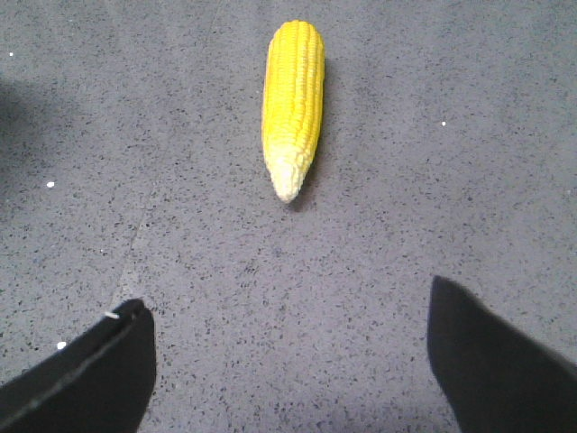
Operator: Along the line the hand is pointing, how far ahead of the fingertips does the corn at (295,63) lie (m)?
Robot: roughly 0.274 metres
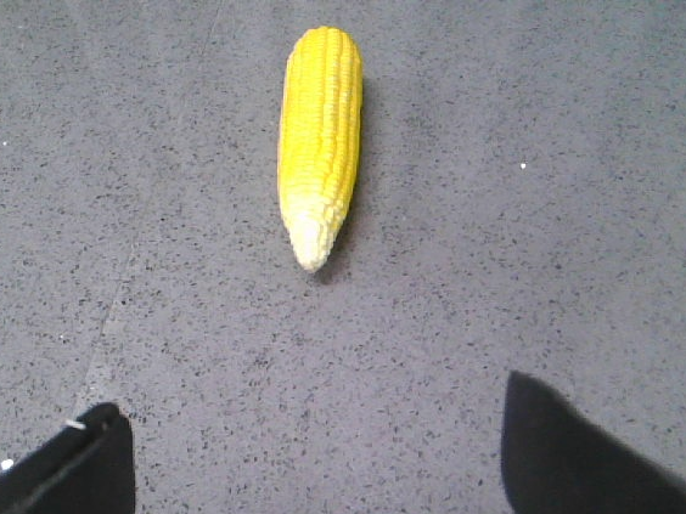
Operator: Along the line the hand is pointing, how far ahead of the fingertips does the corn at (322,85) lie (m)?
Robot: roughly 0.273 metres
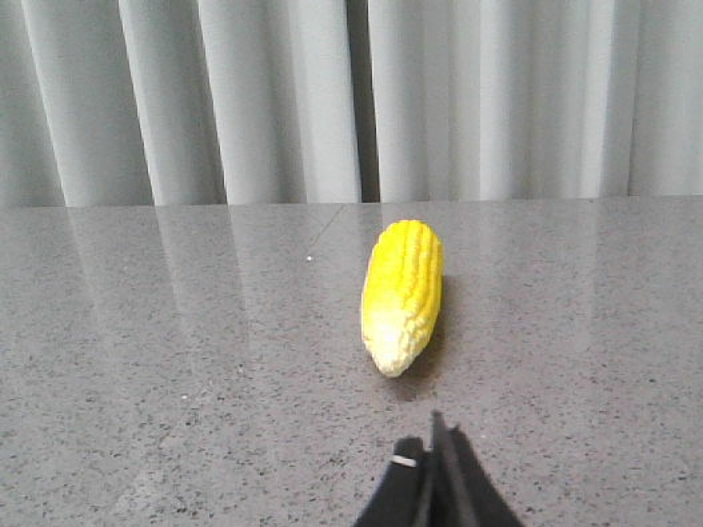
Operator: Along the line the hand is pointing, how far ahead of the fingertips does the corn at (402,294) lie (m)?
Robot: roughly 0.240 metres
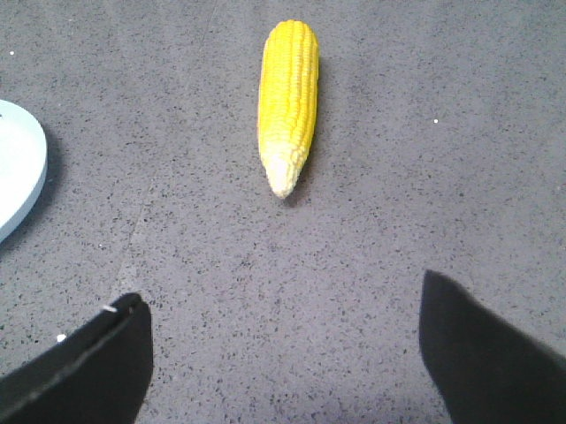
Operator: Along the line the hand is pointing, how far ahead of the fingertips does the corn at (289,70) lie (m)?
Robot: roughly 0.268 metres
